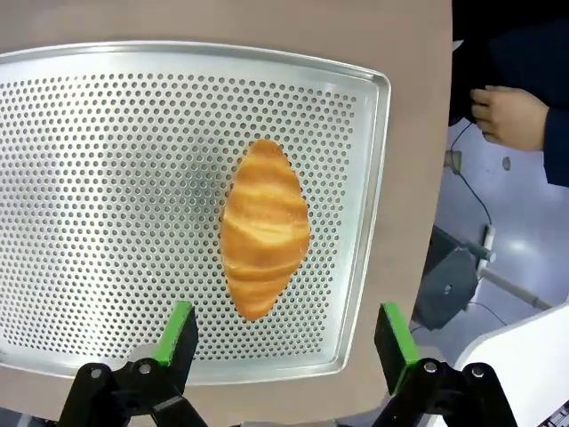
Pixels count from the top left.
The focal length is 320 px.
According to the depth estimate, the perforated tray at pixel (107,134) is 220 mm from the camera.
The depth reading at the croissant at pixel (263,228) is 222 mm.
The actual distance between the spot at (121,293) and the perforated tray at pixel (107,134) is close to 136 mm.
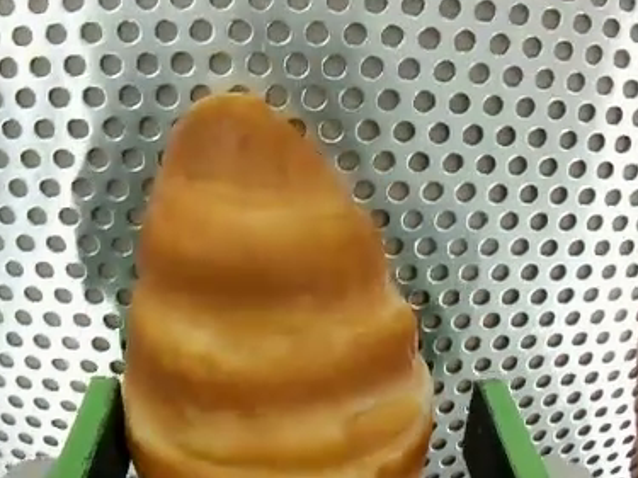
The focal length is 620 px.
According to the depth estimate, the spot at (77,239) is 139 mm from the camera.
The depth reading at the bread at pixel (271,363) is 109 mm.
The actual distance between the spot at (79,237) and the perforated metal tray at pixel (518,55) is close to 110 mm.
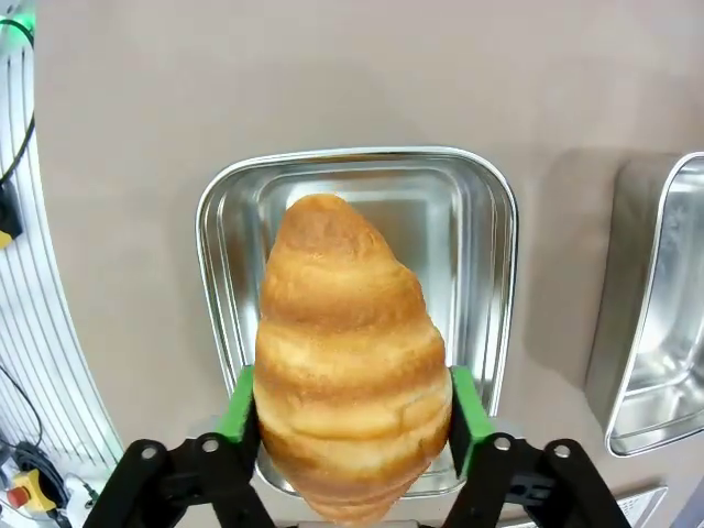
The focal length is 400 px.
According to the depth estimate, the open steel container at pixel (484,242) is 184 mm from the camera.
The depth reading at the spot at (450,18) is 167 mm.
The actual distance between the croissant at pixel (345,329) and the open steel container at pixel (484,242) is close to 110 mm.
